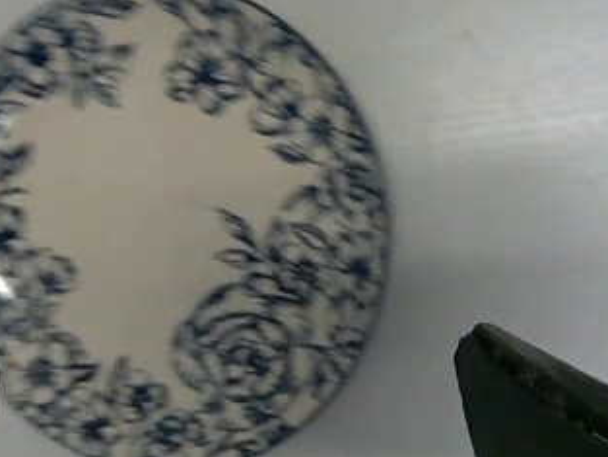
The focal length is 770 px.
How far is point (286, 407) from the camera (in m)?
0.323
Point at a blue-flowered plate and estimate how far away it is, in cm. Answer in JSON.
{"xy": [168, 226], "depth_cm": 34.2}
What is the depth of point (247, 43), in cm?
31.4
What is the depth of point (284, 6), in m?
0.322
